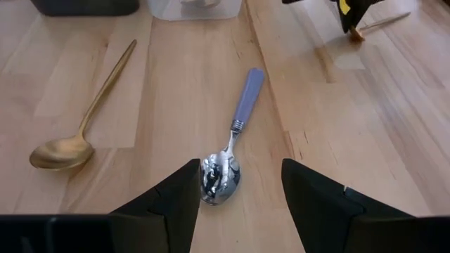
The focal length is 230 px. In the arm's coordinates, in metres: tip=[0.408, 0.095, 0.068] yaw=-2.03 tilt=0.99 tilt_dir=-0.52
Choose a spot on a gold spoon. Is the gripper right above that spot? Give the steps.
Gold spoon: at (65, 153)
Going straight down, the gripper lands at: (227, 212)
Gap right in the image ≈ -0.133 m
Gap up in the image ≈ 0.040 m
Image right, in the arm's axes = (cos(yaw), sin(yaw)) = (cos(-2.03), sin(-2.03)) = (-0.443, -0.896)
Image up, in the arm's axes = (-sin(yaw), cos(yaw)) = (0.896, -0.443)
Move = gap right × image right + gap up × image up = -0.133 × (-0.443, -0.896) + 0.040 × (0.896, -0.443) = (0.095, 0.101) m
Goal = tip + move = (0.408, 0.095) + (0.095, 0.101) = (0.503, 0.196) m
Length of the move = √(0.095² + 0.101²) = 0.139 m
Lined up (within 0.02 m)? 0.139 ≥ 0.02, so no
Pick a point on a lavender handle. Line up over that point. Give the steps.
Lavender handle: at (255, 76)
Going straight down, the gripper lands at: (227, 212)
Gap right in the image ≈ 0.030 m
Gap up in the image ≈ 0.144 m
Image right, in the arm's axes = (cos(yaw), sin(yaw)) = (cos(-2.03), sin(-2.03)) = (-0.443, -0.896)
Image up, in the arm's axes = (-sin(yaw), cos(yaw)) = (0.896, -0.443)
Move = gap right × image right + gap up × image up = 0.030 × (-0.443, -0.896) + 0.144 × (0.896, -0.443) = (0.116, -0.091) m
Goal = tip + move = (0.408, 0.095) + (0.116, -0.091) = (0.524, 0.004) m
Length of the move = √(0.116² + (-0.091)²) = 0.147 m
Lined up already (within 0.02 m)? 0.147 ≥ 0.02, so no
